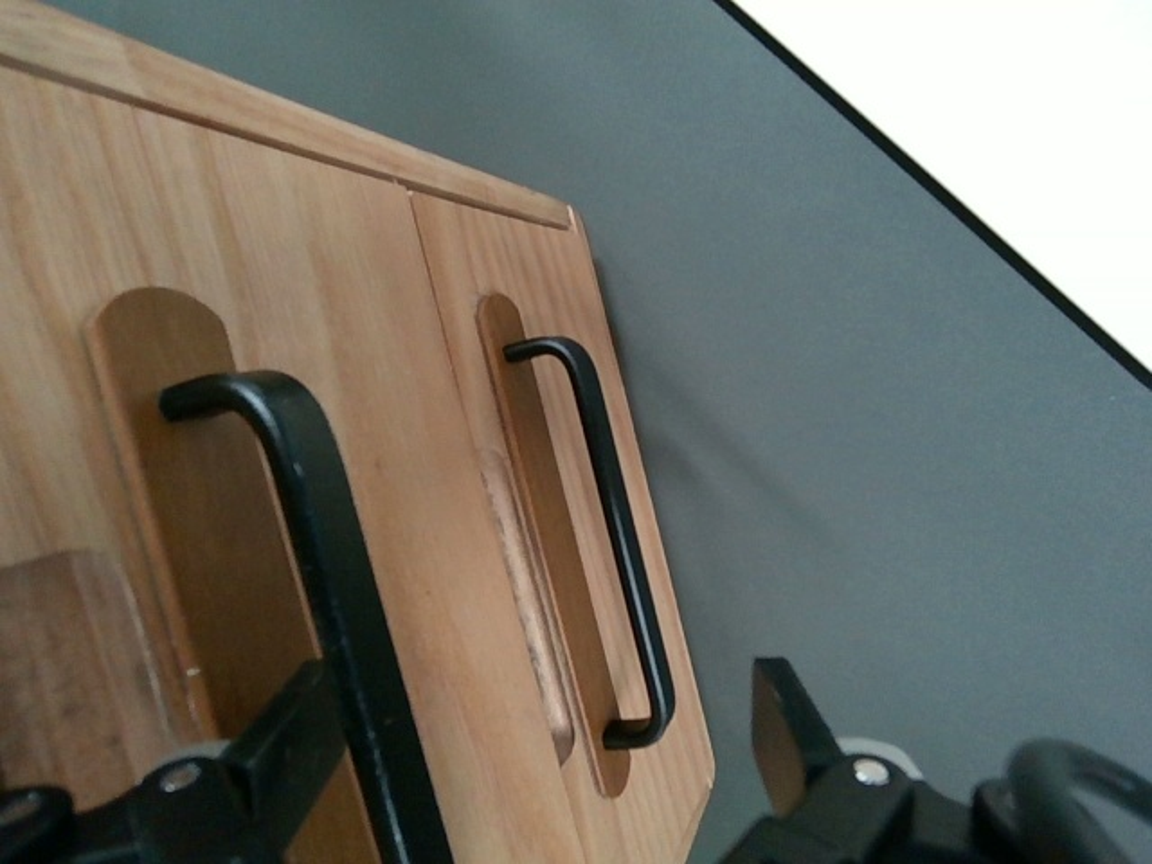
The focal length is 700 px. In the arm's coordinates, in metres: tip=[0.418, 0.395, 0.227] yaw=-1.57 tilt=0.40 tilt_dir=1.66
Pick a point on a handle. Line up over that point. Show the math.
Handle: at (625, 733)
Going straight down, the gripper lands at: (745, 459)
Gap right in the image ≈ -0.022 m
Gap up in the image ≈ -0.088 m
Image right, in the arm's axes = (cos(yaw), sin(yaw)) = (cos(-1.57), sin(-1.57)) = (0.001, -1.000)
Image up, in the arm's axes = (-sin(yaw), cos(yaw)) = (1.000, 0.001)
Move = gap right * image right + gap up * image up = -0.022 * (0.001, -1.000) + (-0.088) * (1.000, 0.001) = (-0.088, 0.022) m
Goal = tip + move = (0.418, 0.395) + (-0.088, 0.022) = (0.330, 0.417) m
Length of the move = sqrt((-0.088)^2 + 0.022^2) = 0.091 m
Lined up already (within 0.02 m)? 0.091 >= 0.02, so no
